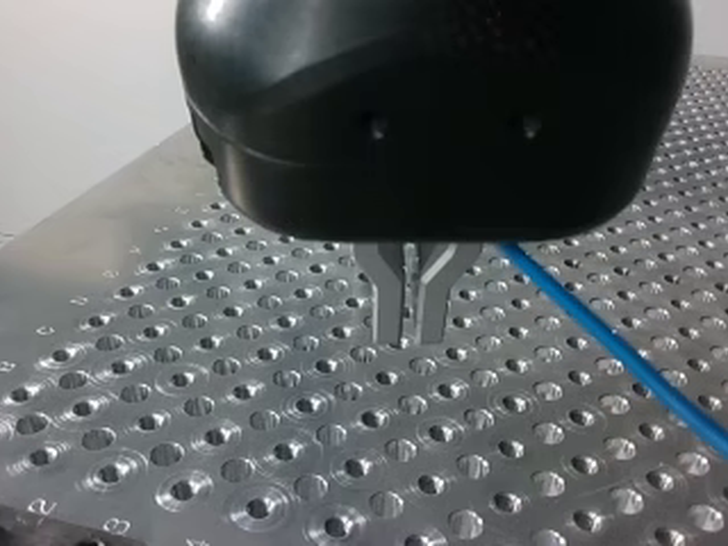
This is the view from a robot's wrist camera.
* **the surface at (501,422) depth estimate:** 205 mm.
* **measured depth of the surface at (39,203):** 1537 mm.
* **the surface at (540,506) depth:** 178 mm.
